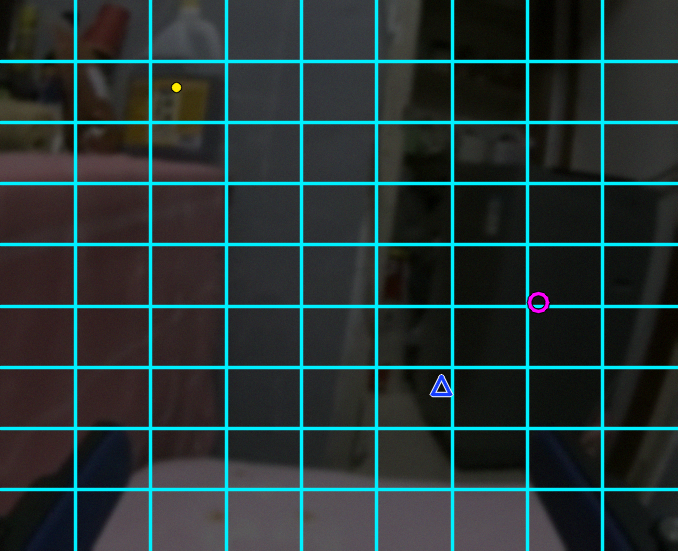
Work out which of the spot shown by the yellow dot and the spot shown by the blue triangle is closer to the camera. It looks like the spot shown by the yellow dot is nearer.
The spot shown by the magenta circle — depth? 112.3 centimetres or so.
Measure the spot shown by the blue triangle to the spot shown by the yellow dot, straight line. Best guess: 114.9 centimetres.
